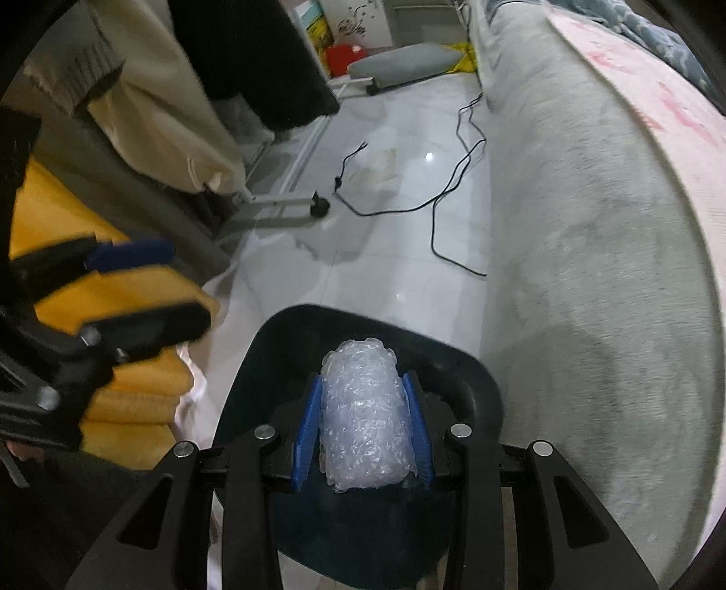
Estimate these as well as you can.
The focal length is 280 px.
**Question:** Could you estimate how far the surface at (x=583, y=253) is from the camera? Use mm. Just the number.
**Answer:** 110

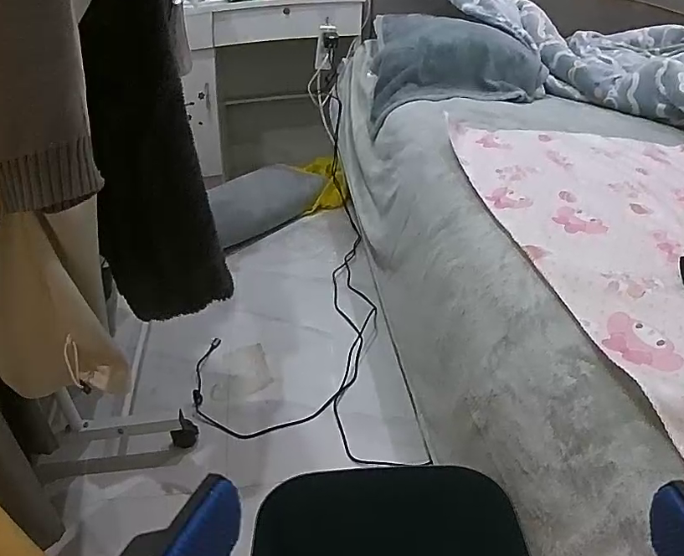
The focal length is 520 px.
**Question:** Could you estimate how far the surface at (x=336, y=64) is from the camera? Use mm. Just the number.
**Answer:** 1601

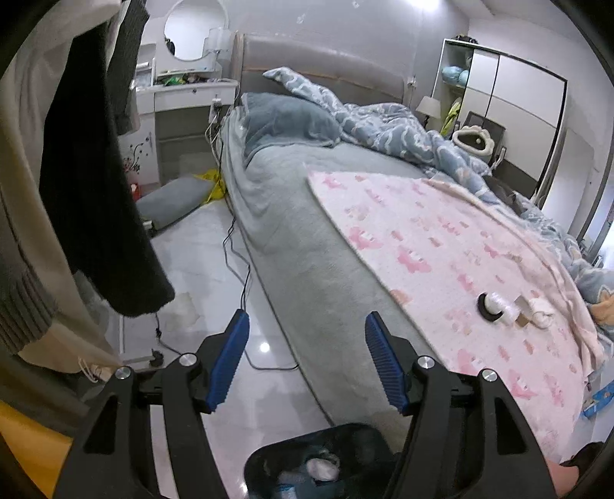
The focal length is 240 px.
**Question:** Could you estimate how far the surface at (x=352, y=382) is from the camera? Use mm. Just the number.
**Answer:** 333

